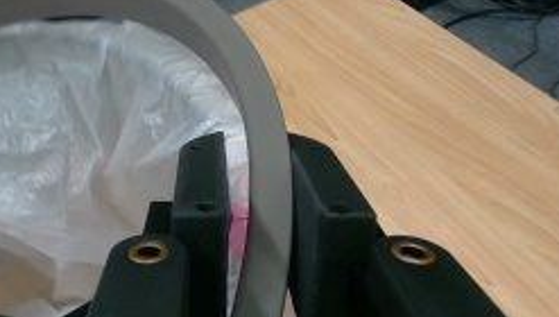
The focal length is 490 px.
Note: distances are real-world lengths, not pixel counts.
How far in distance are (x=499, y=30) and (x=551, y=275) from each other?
4.252 feet

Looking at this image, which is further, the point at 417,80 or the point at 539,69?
the point at 539,69

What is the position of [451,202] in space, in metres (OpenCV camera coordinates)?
(0.141, 0.037, 0.437)

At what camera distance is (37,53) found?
165mm

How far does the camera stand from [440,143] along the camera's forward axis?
0.476 metres

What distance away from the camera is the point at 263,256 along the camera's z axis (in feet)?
0.288

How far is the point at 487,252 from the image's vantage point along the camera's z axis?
0.408 m

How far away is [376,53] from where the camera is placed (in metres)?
0.560

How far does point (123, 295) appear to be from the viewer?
0.060 metres

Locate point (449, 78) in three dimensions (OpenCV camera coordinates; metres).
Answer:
(0.170, -0.082, 0.531)

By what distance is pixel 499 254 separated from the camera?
15.98 inches

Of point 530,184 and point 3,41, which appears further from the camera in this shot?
point 530,184

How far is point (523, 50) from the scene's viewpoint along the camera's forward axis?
1471mm

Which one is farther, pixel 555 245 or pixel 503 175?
pixel 503 175

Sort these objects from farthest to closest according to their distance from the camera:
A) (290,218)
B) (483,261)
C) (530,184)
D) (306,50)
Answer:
(306,50), (530,184), (483,261), (290,218)

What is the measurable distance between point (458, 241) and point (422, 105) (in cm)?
15.1

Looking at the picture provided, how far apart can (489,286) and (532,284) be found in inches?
1.18

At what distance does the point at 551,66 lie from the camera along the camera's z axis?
142.9cm

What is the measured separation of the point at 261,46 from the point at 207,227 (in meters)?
0.519

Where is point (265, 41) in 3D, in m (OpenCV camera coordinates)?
(-0.017, -0.136, 0.578)

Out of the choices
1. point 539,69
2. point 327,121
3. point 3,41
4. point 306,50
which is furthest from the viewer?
point 539,69

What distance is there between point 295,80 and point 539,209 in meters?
0.251

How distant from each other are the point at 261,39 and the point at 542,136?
0.984ft
